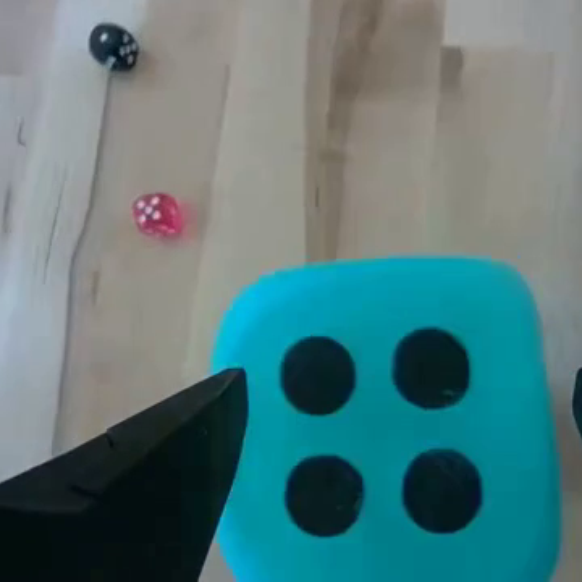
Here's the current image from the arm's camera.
teleop check: sideways distance from claw to the teal die located at (396,485) (cm)?

0.4cm left

What depth does the camera see the teal die located at (396,485) at (cm)?

About 10.9cm

In the wrist camera image, does the gripper need to move up or down to point straight at the teal die located at (396,485)?

Down

